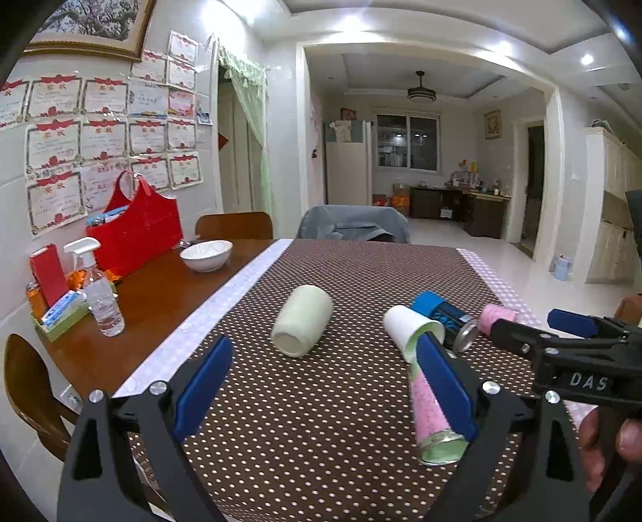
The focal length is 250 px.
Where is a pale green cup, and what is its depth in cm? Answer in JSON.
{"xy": [303, 319], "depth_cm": 34.7}
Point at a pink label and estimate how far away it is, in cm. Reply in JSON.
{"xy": [433, 418], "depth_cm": 20.4}
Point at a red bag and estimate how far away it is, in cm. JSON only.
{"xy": [139, 228], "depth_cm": 67.7}
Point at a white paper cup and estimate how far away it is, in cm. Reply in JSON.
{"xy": [410, 325], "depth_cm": 34.1}
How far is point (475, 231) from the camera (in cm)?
346.1
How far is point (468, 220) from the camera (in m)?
3.58
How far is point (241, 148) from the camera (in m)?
2.19
